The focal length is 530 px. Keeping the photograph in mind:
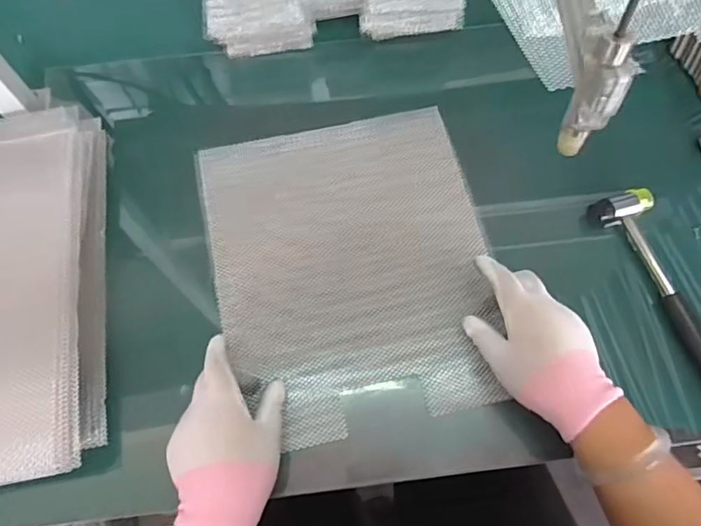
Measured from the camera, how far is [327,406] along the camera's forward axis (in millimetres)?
486

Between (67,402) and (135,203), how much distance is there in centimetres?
48.5

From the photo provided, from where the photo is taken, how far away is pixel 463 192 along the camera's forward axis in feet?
1.831

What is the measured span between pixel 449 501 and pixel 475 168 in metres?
0.566

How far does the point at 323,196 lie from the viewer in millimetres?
580

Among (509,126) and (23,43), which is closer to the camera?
(23,43)

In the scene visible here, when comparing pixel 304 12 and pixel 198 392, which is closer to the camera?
pixel 198 392

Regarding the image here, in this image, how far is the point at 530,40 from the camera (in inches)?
20.92

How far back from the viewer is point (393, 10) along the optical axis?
1.895ft

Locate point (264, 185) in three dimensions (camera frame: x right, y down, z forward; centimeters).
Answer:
(-9.3, -8.4, 57.1)

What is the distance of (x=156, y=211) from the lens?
35.03 inches

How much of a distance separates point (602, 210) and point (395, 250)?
0.212m

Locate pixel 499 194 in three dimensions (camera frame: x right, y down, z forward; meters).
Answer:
(0.273, -0.126, 0.967)

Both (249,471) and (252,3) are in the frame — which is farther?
(252,3)

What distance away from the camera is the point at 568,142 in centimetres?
21.5

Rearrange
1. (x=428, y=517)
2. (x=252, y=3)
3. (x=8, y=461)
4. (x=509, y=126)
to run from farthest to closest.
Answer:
(x=509, y=126), (x=428, y=517), (x=252, y=3), (x=8, y=461)

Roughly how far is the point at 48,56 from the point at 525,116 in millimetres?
708

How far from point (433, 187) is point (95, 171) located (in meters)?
0.358

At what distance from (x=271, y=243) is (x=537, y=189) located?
1.879 ft

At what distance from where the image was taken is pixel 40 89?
0.614m

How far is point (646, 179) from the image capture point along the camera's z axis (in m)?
0.878

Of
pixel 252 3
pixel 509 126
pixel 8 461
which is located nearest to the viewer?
pixel 8 461

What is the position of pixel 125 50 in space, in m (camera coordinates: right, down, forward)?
(-0.293, -0.276, 0.688)
